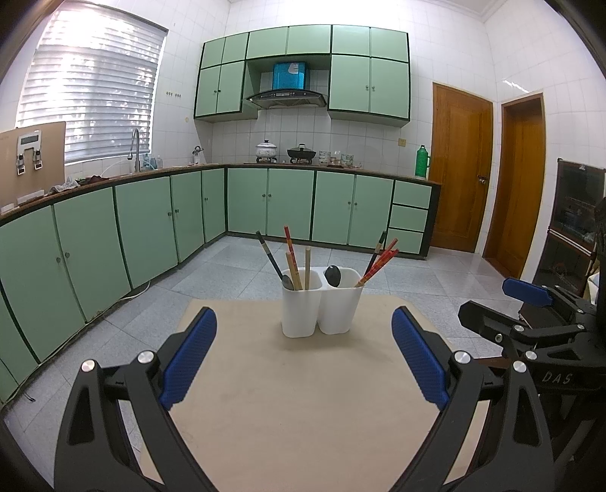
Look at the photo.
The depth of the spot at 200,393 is 279 millimetres.
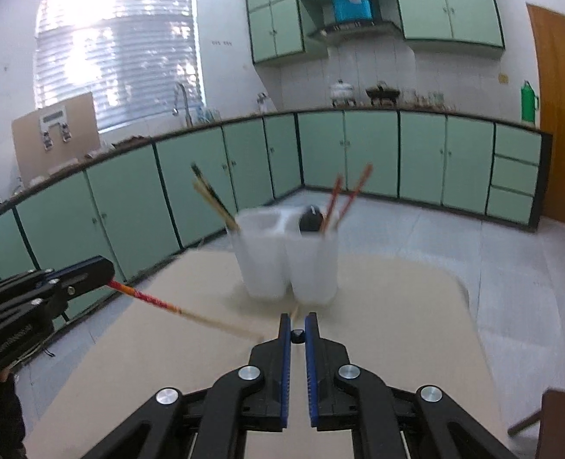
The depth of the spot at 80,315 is 1113 millimetres.
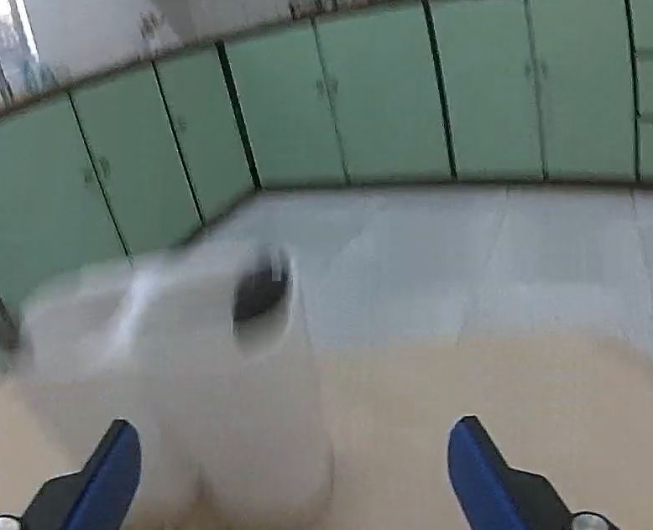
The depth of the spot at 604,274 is 1262 millimetres.
